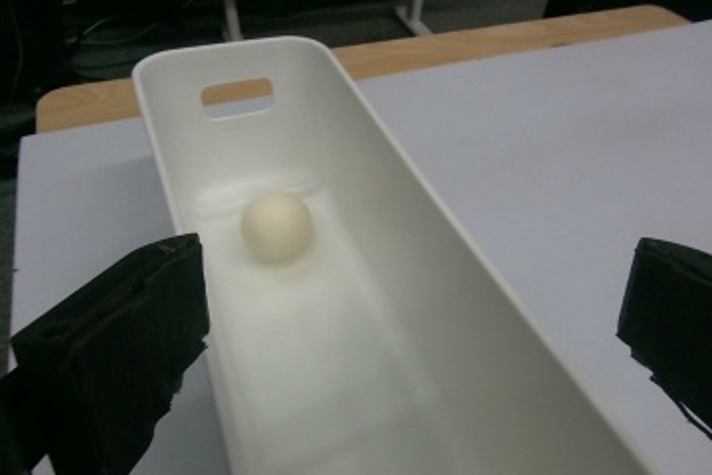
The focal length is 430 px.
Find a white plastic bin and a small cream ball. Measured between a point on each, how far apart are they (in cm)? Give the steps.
White plastic bin: at (386, 371), depth: about 21.6 cm
Small cream ball: at (275, 224), depth: about 23.7 cm
Difference across the image: about 9.6 cm
Depth difference = 23.7 - 21.6 = 2.1 cm
Straight-line distance = sqrt(difference across the image^2 + depth difference^2) = sqrt(9.6^2 + 2.1^2) = 9.8 cm
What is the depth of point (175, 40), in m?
1.62
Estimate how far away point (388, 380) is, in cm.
21.3
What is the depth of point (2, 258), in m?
1.01
